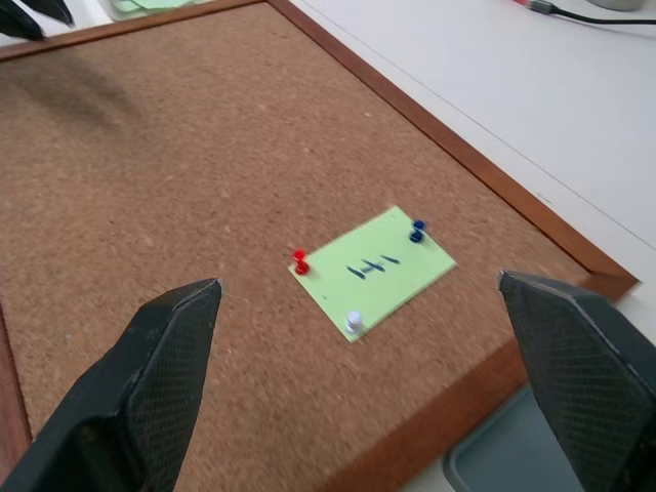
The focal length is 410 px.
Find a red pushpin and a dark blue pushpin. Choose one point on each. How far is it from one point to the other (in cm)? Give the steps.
Red pushpin: pixel (299, 261), depth ≈ 20.3 cm
Dark blue pushpin: pixel (417, 232), depth ≈ 21.7 cm
Difference across the image ≈ 6.4 cm
Depth difference = 21.7 - 20.3 = 1.4 cm
Total distance = sqrt(difference across the image^2 + depth difference^2) = sqrt(6.4^2 + 1.4^2) = 6.6 cm
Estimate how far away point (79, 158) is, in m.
0.242
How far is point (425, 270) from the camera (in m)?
0.210
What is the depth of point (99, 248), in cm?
20.5
